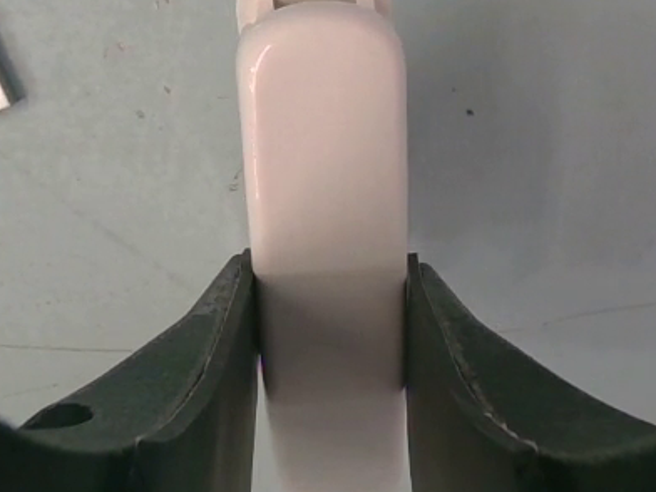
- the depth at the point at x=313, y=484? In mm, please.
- 144 millimeters
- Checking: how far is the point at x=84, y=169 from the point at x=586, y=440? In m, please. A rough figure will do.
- 0.18 meters
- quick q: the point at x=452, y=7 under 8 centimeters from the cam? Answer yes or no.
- No
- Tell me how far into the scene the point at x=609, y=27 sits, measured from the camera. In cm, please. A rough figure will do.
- 20 centimeters
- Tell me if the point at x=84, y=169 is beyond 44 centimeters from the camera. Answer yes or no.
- No
